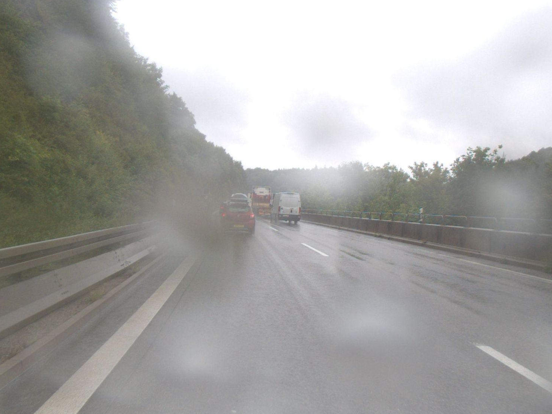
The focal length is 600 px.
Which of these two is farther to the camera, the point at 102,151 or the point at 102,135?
the point at 102,135

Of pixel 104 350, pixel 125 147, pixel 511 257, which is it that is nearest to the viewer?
pixel 104 350

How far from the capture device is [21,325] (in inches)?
259

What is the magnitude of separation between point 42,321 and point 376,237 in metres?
25.1

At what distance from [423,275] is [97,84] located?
23958mm

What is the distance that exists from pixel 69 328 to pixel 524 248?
14.4m

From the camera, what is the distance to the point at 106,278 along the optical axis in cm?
1076

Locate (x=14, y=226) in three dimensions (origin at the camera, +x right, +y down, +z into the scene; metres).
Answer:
(-5.52, 0.40, 12.65)

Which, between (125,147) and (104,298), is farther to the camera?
(125,147)

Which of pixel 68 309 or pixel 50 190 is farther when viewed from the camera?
pixel 50 190

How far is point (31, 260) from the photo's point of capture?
7.68 metres

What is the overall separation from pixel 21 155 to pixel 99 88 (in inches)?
914

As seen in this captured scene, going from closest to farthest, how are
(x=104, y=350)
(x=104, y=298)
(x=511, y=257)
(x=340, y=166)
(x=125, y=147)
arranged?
(x=104, y=350) < (x=104, y=298) < (x=511, y=257) < (x=125, y=147) < (x=340, y=166)

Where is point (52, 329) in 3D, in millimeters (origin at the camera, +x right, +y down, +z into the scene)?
(-2596, 1353, 6975)

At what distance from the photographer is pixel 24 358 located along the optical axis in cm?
547

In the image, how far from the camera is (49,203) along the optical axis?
17802 millimetres

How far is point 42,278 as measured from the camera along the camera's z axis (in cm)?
800

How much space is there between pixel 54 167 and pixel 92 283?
9.87 meters

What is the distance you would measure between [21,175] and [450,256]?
13.1 meters

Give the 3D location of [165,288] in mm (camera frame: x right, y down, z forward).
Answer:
(-1971, 1390, 10715)

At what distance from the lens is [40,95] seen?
2380 centimetres

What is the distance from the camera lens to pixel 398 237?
94.7ft

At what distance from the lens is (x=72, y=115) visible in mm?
26715
